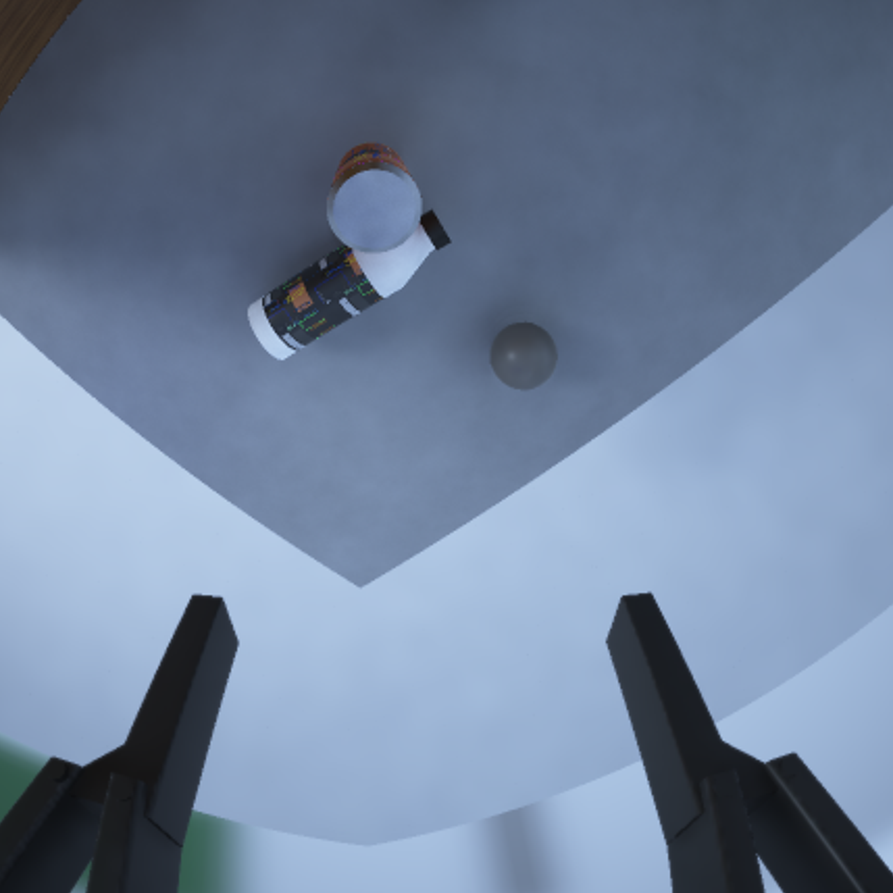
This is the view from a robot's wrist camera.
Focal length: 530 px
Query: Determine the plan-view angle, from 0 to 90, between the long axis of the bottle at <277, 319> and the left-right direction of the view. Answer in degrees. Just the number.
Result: 28
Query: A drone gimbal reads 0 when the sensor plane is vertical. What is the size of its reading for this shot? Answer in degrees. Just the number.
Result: 52
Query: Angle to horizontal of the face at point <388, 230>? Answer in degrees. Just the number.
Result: 1
